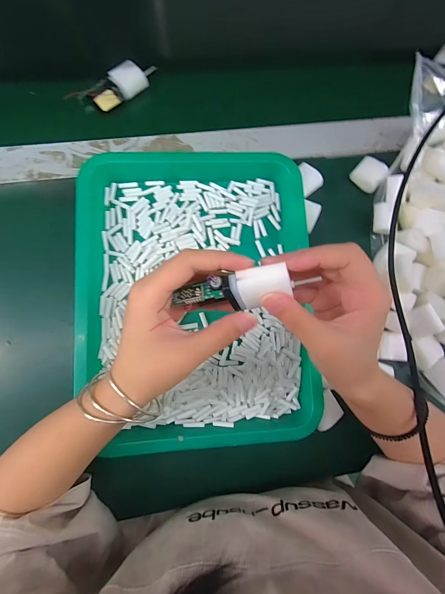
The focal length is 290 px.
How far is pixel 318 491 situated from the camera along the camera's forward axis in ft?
0.94

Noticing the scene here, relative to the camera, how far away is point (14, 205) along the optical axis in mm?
357

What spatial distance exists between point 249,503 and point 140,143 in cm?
42.7

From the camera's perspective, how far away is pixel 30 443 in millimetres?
236

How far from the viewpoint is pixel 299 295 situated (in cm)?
22.9

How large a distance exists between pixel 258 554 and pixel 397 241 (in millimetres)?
353

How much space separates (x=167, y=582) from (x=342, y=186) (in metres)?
0.45

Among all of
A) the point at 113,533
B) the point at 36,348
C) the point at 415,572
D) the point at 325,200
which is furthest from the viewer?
the point at 325,200

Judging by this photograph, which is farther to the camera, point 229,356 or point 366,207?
point 366,207

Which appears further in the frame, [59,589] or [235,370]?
[235,370]

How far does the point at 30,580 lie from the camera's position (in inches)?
7.99

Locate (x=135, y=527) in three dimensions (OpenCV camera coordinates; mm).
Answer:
(-115, 306, 391)

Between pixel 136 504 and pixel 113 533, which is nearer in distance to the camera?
pixel 113 533

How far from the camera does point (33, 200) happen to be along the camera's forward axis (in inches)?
14.26

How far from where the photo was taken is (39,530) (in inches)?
8.87

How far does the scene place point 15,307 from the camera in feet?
1.14

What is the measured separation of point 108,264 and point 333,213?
0.968 feet

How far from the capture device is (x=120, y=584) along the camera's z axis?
0.22 meters

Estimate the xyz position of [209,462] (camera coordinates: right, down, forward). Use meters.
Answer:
(-0.016, 0.206, 0.366)

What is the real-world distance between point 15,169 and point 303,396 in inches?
17.16

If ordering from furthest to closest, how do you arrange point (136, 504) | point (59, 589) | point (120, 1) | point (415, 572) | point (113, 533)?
point (120, 1)
point (136, 504)
point (113, 533)
point (59, 589)
point (415, 572)

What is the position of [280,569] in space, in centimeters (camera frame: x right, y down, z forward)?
(4.2, 19.7, 21.3)

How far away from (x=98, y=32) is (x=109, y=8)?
0.07 meters
